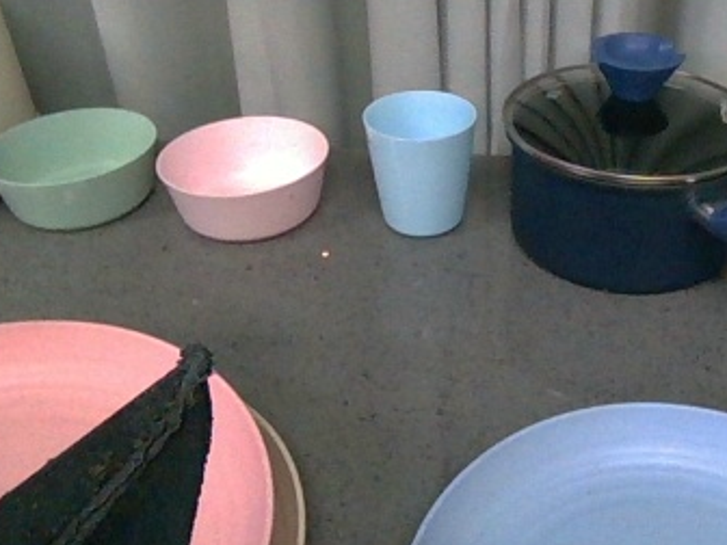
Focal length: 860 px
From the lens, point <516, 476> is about 0.402 metres away.
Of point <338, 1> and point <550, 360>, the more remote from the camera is point <338, 1>.
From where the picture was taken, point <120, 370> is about 0.469 metres away.
